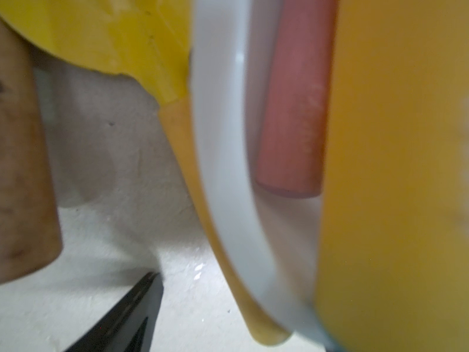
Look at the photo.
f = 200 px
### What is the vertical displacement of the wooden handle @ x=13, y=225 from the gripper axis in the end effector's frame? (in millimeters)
up: 52

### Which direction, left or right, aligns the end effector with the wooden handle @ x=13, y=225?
left

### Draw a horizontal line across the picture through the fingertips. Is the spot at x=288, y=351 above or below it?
below

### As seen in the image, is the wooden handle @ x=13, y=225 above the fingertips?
yes

